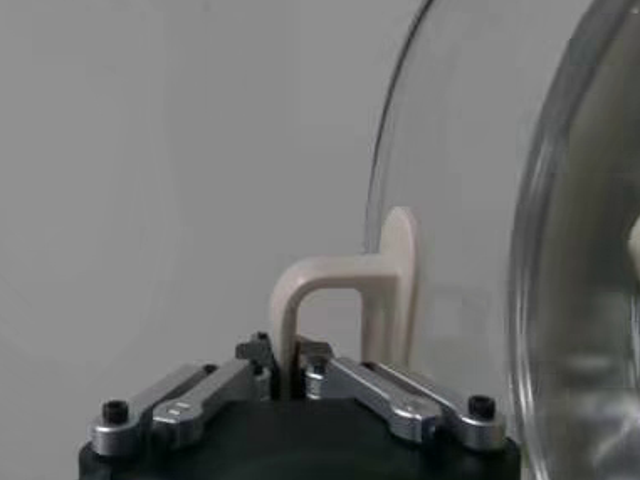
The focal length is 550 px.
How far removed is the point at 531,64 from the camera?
49.8 cm

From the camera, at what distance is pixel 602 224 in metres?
0.338

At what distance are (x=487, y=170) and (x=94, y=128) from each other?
359mm

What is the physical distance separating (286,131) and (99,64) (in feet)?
0.600

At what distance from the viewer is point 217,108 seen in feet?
1.593

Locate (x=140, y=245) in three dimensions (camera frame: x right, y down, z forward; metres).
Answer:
(-0.167, 0.005, 0.496)

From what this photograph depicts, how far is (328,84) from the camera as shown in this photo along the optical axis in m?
0.487

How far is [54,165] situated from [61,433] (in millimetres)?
258

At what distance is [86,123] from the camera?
1.590 feet

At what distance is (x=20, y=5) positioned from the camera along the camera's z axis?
1.546 ft

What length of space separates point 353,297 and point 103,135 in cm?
27.4

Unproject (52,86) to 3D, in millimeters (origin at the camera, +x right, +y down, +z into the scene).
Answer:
(-248, -142, 480)

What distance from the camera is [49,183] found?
1.606 feet

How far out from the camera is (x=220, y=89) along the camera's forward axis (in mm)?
484

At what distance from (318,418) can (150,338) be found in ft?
1.226

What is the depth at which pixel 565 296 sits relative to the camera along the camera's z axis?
34.9 cm

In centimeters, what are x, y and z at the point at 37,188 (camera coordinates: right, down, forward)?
(-26.6, -4.8, 48.9)

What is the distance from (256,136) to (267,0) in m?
0.120
